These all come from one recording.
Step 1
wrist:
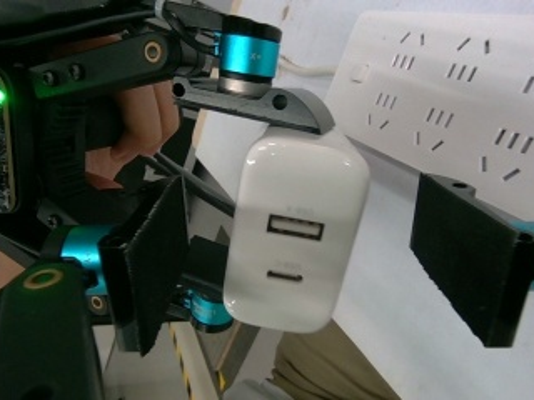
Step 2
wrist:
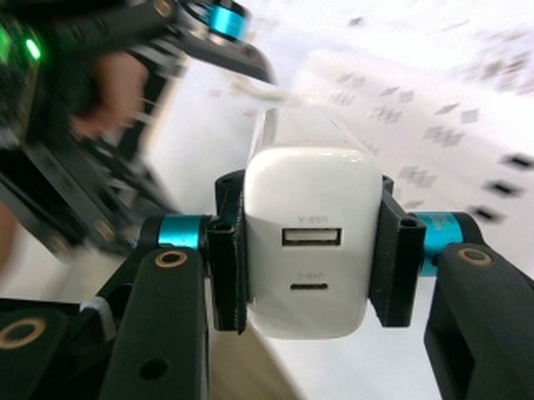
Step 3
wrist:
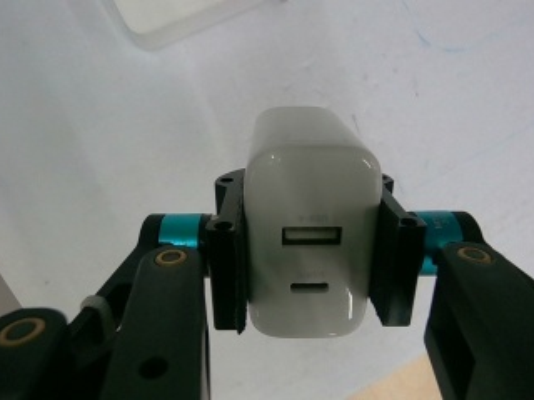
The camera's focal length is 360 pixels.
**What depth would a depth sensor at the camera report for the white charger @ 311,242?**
9.2 centimetres

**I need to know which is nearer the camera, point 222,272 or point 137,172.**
point 222,272

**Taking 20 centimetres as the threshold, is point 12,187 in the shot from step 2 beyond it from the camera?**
no

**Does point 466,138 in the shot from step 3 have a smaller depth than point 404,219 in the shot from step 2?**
no

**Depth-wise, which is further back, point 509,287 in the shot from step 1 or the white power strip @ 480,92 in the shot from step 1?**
the white power strip @ 480,92 in the shot from step 1

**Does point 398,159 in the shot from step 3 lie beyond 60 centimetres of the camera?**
no

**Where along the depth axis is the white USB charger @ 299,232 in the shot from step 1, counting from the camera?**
7.0 centimetres

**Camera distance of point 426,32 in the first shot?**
21.4 centimetres

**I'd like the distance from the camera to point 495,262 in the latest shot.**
7.1 centimetres

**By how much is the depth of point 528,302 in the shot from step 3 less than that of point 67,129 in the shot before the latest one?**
9.3 centimetres

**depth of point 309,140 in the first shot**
6.7 centimetres

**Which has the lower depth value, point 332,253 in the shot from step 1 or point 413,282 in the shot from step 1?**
point 332,253 in the shot from step 1

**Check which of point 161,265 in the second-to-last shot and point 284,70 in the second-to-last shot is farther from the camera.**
point 284,70 in the second-to-last shot

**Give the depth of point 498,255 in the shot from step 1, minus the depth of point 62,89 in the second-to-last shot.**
-6.7 centimetres

